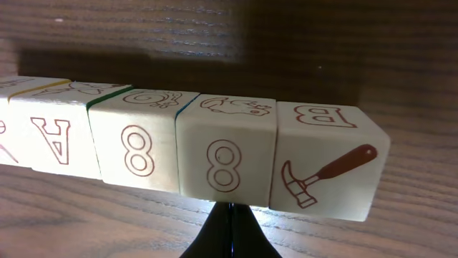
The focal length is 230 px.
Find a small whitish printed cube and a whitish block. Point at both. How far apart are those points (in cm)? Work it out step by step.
Small whitish printed cube: pixel (333, 144), depth ~ 6.2 cm
Whitish block: pixel (50, 108), depth ~ 7.5 cm
Difference across the image ~ 8.7 cm
Depth difference = 7.5 - 6.2 = 1.3 cm
Straight-line distance = sqrt(difference across the image**2 + depth difference**2) = sqrt(8.7**2 + 1.3**2) = 8.8 cm
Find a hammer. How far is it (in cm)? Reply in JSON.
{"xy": [363, 153], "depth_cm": 6.2}
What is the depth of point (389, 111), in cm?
8.5
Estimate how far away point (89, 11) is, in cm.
9.0
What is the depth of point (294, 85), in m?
0.088
